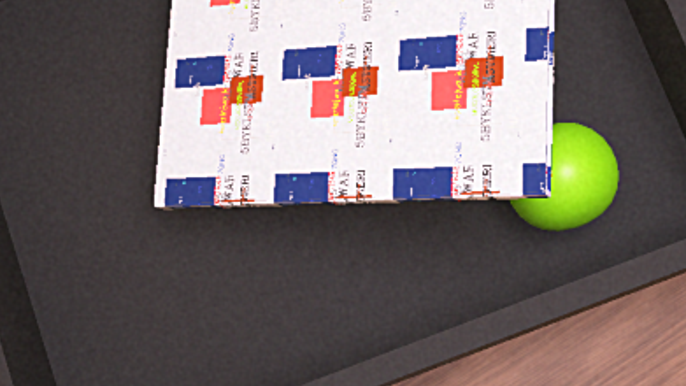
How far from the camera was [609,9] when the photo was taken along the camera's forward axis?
2.291 feet

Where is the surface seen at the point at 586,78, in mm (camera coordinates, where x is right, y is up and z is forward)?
(139, 65, 692)

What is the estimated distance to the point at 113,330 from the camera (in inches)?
27.07

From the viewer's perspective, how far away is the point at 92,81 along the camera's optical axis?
71.3cm

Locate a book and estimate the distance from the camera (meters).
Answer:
(364, 62), 0.608 meters

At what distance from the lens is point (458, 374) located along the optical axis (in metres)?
0.673

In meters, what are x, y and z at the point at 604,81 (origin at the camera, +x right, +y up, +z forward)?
(0.149, 0.063, 0.691)

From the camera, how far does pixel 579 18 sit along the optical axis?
0.699m

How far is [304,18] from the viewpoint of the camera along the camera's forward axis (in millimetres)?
628

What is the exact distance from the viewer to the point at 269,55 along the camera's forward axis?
2.077ft

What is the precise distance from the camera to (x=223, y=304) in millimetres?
686
